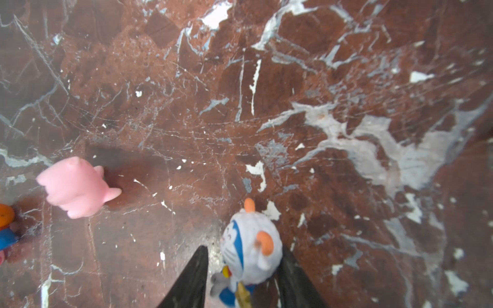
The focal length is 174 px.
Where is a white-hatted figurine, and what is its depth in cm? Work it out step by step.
Position in the image: (250, 248)
Edge pixels: (219, 241), (273, 274)
Size in pixels = sqrt((273 - 219)**2 + (274 - 241)**2) = 63 px
True size ~ 2.8 cm
Depth = focal length * true size / size in pixels = 174 * 2.8 / 63 = 7.7 cm
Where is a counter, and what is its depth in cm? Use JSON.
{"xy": [266, 106], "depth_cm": 10.4}
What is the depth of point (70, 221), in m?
0.15
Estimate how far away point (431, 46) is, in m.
0.08
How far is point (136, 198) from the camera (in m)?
0.13
